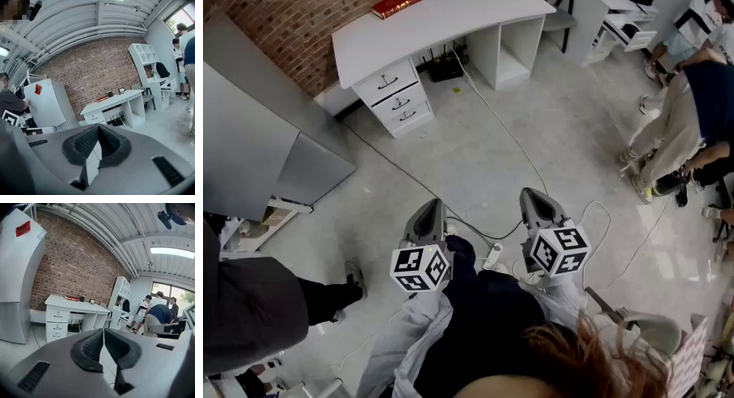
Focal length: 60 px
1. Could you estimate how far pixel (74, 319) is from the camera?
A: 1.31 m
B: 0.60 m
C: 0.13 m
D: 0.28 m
A
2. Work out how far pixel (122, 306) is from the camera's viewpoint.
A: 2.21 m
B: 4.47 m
A
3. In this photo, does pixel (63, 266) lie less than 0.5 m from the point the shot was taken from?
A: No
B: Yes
A
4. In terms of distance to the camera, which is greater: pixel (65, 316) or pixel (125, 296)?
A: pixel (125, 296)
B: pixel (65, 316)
A
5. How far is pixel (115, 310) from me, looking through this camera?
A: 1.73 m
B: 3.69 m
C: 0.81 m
A
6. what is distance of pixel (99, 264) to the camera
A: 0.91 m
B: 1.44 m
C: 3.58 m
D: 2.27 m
B
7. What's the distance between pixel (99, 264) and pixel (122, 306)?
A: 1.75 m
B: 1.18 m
A
